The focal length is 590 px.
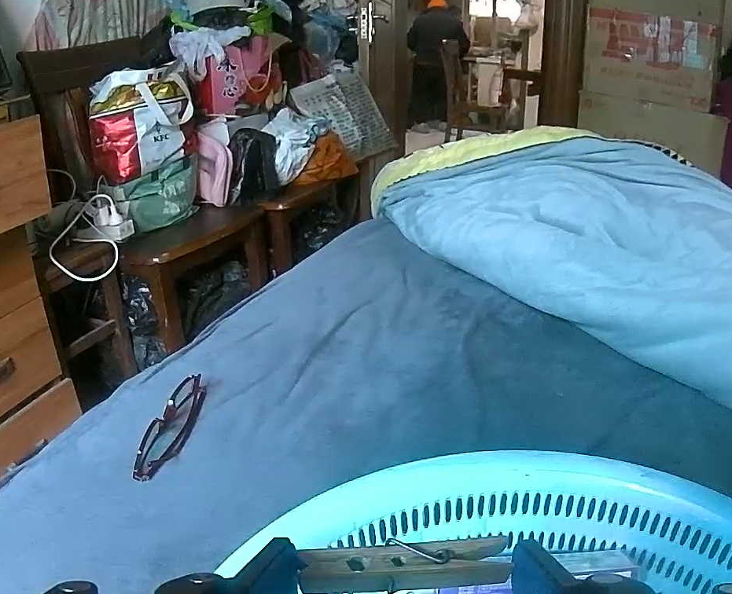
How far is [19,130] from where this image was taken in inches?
33.95

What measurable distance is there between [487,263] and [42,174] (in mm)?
774

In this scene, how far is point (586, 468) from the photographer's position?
0.322 m

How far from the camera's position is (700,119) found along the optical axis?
4.586ft

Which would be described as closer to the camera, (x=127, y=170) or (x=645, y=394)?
(x=645, y=394)

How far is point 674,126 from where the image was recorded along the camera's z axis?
4.717 feet

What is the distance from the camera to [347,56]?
6.929 feet

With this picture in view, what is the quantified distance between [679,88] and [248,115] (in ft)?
4.115

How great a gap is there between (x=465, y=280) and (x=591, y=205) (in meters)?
0.217

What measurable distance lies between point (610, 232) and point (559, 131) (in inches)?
10.87

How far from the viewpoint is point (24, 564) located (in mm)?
365

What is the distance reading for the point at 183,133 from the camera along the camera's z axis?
1457mm

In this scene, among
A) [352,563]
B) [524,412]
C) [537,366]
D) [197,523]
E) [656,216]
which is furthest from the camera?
[656,216]

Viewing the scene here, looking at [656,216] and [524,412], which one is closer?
[524,412]

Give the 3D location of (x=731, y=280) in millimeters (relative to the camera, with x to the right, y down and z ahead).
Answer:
(431, -37, 606)

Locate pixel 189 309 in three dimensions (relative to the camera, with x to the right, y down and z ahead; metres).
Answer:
(-0.440, 0.022, 1.432)

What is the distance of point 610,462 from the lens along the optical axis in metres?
0.325
